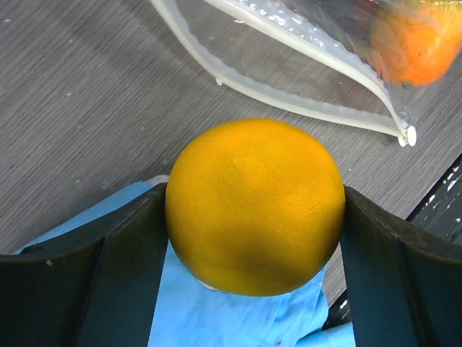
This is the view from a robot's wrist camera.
For this image, determine the depth of the orange fruit at <418, 37>. I need it in cm. No need to be exact.
18 cm.
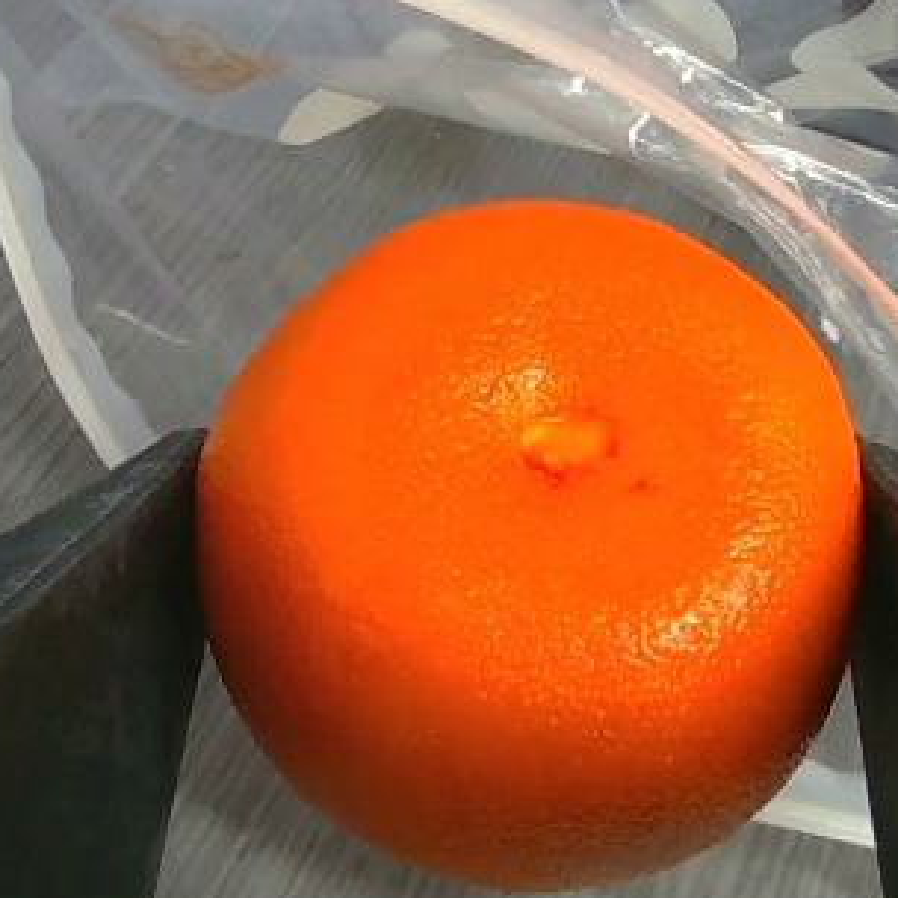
For this image, determine the depth of the orange fruit at <530, 491>. I need it in cm. No need to be exact.
11 cm.
